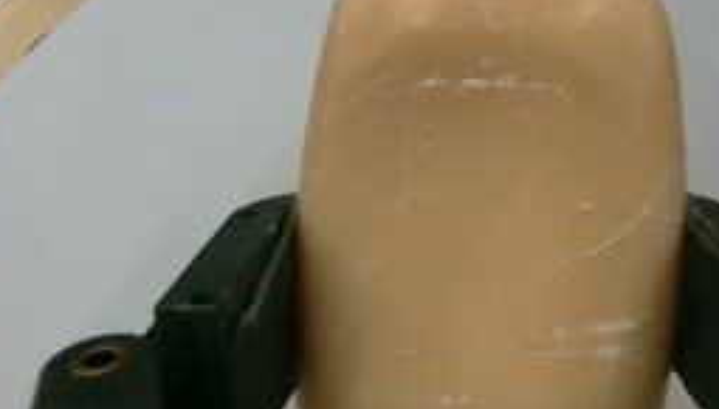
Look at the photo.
[request] Depth of the surface at <190, 63> from the viewer (meters)? Answer in JSON.
[reply] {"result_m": 0.332}
[request] Depth of the surface at <452, 69> from the viewer (meters)? Answer in JSON.
[reply] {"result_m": 0.082}
[request] Depth of the surface at <396, 243> from the viewer (meters)? Answer in JSON.
[reply] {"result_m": 0.083}
[request] Depth of the surface at <449, 91> from the viewer (meters)? Answer in JSON.
[reply] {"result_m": 0.082}
[request] Depth of the surface at <286, 212> from the viewer (meters)? Answer in JSON.
[reply] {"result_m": 0.096}
[request] Depth of the surface at <610, 401> from the viewer (meters)? Answer in JSON.
[reply] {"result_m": 0.078}
[request] Let me know the depth of the surface at <353, 401>. Report lengths in meters. Answer in JSON.
[reply] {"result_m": 0.083}
[request] The surface at <396, 243> to the surface at <190, 63>, how far (meters)? Answer in JSON.
[reply] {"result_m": 0.278}
